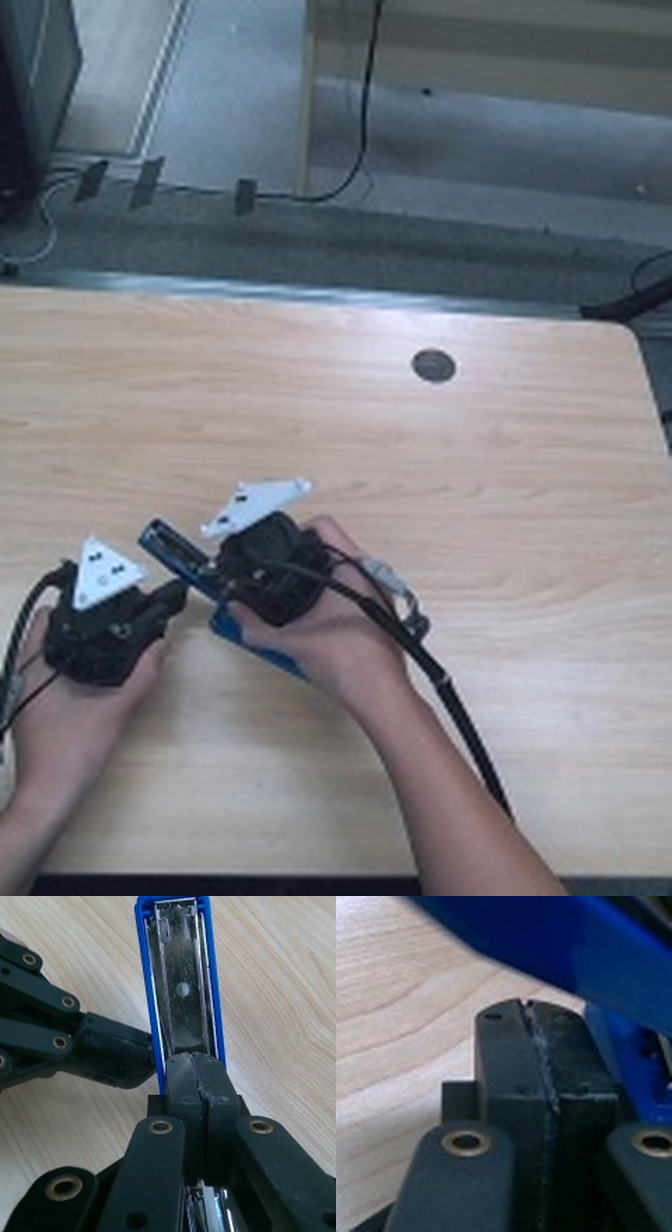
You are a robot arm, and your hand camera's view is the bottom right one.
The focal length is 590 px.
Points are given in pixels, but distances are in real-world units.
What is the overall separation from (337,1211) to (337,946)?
0.232 ft

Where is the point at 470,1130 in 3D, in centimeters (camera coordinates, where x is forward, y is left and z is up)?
(5.7, 0.3, -0.6)

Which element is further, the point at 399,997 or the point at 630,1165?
the point at 399,997

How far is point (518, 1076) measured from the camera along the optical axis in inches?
2.57

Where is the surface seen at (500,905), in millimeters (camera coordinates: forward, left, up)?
(75, 1, 20)

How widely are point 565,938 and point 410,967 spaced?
3.05 inches

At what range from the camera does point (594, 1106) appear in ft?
0.201

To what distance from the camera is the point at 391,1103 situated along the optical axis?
0.424 feet

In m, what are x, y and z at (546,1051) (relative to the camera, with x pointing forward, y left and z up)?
(0.072, -0.005, 0.002)

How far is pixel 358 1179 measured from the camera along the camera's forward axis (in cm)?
11.9

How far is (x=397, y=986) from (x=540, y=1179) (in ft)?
0.308

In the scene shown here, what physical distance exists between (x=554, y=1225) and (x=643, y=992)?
44 millimetres

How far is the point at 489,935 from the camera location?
3.07 inches

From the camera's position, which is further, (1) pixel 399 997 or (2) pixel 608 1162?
(1) pixel 399 997

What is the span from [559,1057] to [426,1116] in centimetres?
6.4

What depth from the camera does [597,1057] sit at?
0.071 meters

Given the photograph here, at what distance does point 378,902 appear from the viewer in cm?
16.2

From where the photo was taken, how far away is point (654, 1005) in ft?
0.322

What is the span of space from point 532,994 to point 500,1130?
0.101m

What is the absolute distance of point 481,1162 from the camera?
53 mm
